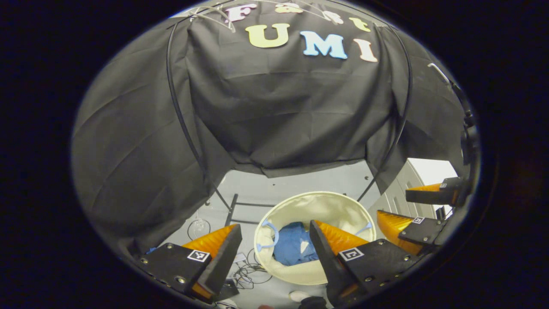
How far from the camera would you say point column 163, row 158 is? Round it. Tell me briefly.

Maybe 72 cm.

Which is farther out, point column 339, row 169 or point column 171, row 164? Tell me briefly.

Looks like point column 339, row 169.

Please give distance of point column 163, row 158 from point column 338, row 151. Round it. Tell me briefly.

It's about 140 cm.

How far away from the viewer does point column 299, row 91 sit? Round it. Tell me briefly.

Close to 86 cm.

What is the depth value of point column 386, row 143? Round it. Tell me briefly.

It's 88 cm away.

